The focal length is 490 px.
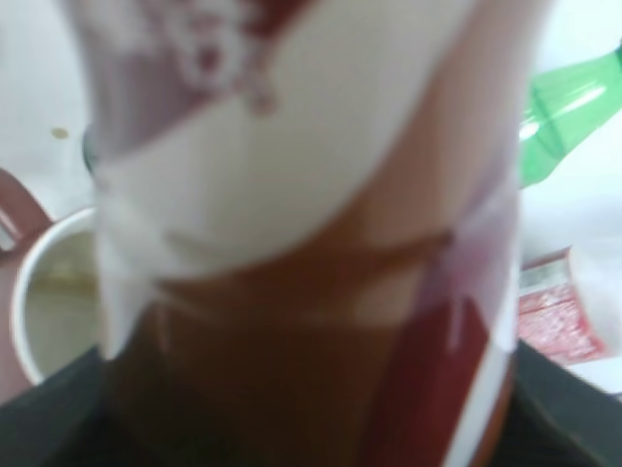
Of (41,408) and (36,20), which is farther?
(36,20)

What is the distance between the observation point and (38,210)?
16.7cm

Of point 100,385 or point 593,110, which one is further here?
point 593,110

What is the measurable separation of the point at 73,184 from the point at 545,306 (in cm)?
24.6

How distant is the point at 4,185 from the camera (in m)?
0.164

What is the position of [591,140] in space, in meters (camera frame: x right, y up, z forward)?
(0.183, 0.061, 0.320)

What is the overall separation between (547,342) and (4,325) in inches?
9.53

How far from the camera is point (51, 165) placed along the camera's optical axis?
0.237 m

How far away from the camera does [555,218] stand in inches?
13.15

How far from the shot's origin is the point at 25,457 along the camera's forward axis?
0.062 metres

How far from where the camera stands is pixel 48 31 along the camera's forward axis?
0.824ft

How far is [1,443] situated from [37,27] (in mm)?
248

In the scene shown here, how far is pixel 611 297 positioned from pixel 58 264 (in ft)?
0.825

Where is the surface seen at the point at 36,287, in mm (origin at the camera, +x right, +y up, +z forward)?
(-83, -16, 151)

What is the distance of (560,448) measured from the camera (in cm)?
6.5

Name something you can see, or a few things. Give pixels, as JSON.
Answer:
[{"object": "coffee", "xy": [303, 226]}]

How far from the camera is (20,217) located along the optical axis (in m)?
0.163

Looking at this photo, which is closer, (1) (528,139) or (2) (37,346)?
(2) (37,346)
